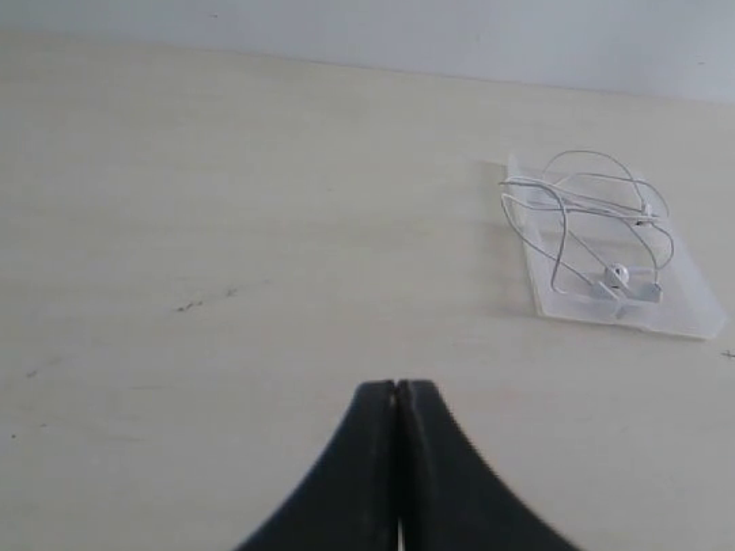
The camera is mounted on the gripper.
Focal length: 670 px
- distance point (328,346) and point (203,320)
Use centimetres. Tell me briefly.
- The direct distance between point (328,346) and point (203,320) works out to 6.8 cm.
- distance point (88,489) and point (371,103)
Use centimetres. Tell me briefly.
- The direct distance between point (88,489) and point (371,103) works out to 41.3 cm.
- distance point (682,274) and point (180,270)
Use centimetres. Tell me briefly.
- The direct distance between point (682,274) and point (180,270) works out to 33.2 cm.
